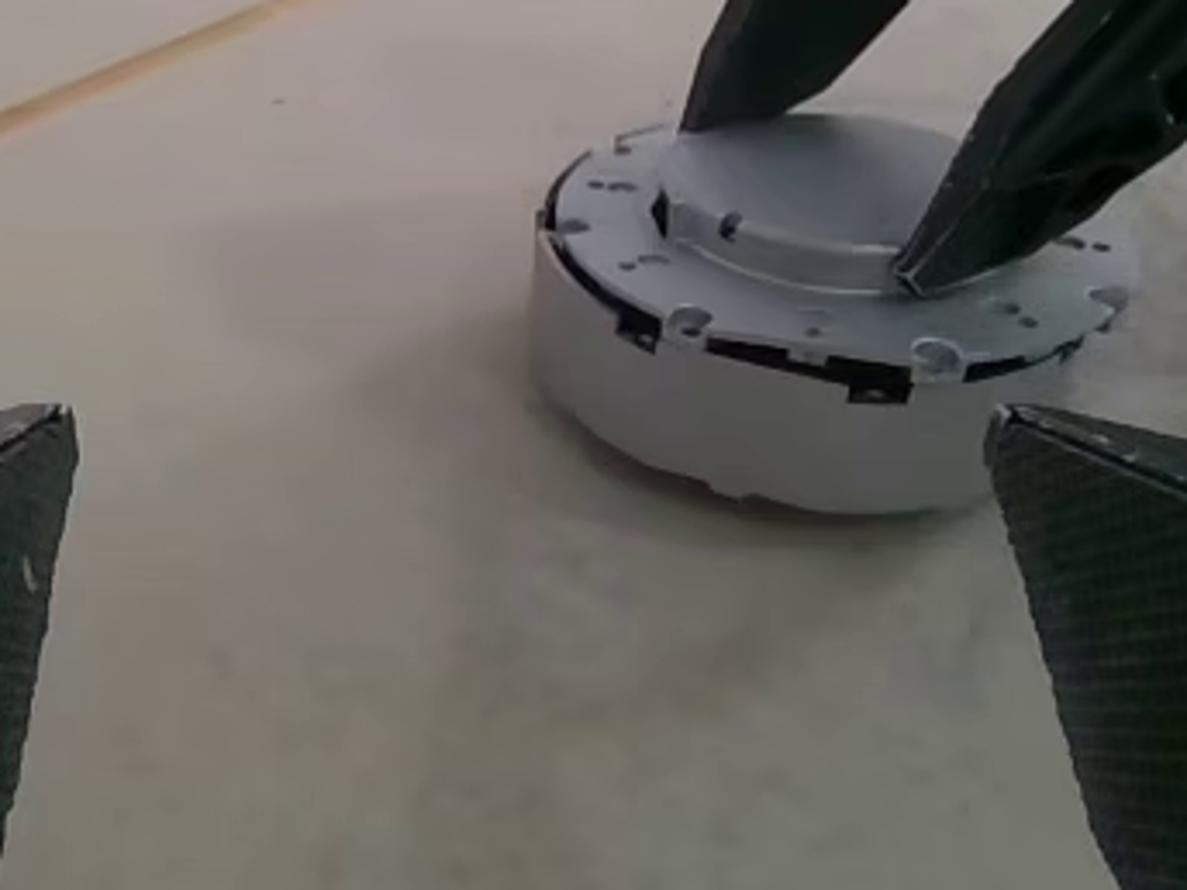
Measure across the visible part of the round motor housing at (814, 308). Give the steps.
Real size ~ 8.4 cm
Opposite edges: (535, 262), (1073, 352)
Apparent size = sqrt((1073 - 535)**2 + (352 - 262)**2) = 545 px
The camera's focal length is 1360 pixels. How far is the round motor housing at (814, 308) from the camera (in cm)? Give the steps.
Depth = focal length * real size / apparent size = 1360 * 8.4 / 545 = 21.0 cm
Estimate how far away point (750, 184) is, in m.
0.229
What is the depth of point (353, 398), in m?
0.241
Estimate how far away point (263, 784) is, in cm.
17.3
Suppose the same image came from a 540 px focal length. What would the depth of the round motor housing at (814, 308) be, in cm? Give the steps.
Depth = focal length * real size / apparent size = 540 * 8.4 / 545 = 8.3 cm
